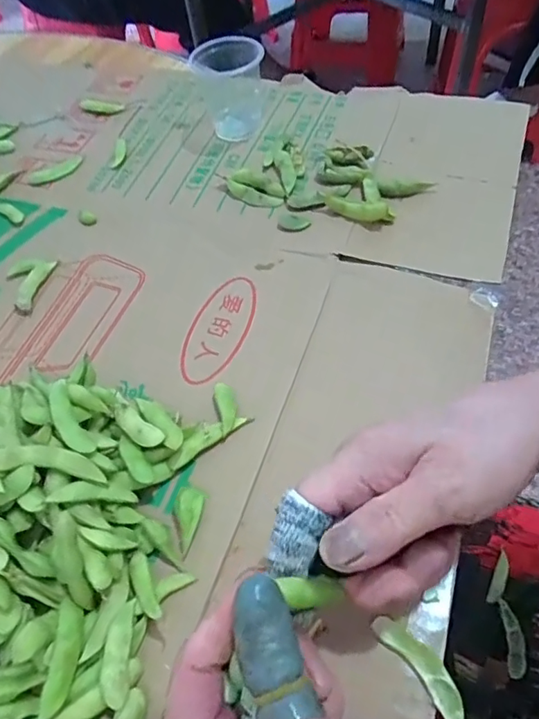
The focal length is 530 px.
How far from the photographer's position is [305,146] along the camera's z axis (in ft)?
1.545

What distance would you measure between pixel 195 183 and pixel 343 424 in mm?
261

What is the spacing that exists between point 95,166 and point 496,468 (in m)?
0.439

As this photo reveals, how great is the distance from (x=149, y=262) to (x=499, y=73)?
167.0 centimetres

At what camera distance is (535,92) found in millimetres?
1345

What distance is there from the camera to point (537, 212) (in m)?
1.384

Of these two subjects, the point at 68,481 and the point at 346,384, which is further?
the point at 346,384

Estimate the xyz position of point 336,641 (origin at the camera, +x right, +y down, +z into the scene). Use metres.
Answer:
(0.033, 0.138, 0.258)

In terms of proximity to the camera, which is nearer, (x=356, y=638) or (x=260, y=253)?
(x=356, y=638)

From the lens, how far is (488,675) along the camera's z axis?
1.426 ft

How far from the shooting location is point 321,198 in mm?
418

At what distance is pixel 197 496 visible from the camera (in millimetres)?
298

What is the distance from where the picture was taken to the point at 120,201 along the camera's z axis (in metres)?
0.463

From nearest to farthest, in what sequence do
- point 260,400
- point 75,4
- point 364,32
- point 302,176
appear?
point 260,400 → point 302,176 → point 75,4 → point 364,32

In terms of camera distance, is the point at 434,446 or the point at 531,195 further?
the point at 531,195

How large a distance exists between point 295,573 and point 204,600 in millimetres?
78

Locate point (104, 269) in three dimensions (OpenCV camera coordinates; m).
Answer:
(-0.131, -0.072, 0.419)

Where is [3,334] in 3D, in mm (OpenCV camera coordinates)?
(-198, -18, 392)

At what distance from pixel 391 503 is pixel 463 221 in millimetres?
317

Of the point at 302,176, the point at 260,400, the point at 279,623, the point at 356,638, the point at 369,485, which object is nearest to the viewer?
the point at 279,623

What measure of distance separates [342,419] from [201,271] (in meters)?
0.165

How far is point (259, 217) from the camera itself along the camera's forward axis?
0.429 metres

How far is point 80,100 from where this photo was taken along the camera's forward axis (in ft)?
1.818
